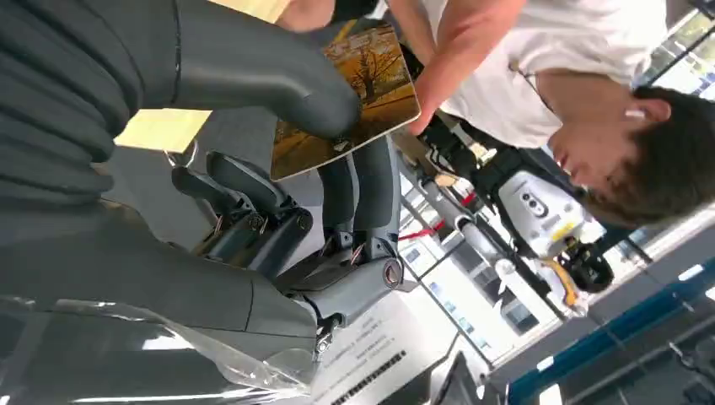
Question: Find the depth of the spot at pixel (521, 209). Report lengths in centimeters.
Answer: 149.7

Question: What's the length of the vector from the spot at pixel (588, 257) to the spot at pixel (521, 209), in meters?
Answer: 0.338

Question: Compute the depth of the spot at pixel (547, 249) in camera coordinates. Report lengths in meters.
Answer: 1.468

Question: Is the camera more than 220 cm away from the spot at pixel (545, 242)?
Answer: nope

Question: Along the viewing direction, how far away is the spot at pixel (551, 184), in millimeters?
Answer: 1466

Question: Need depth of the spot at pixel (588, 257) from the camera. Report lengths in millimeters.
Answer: 1489

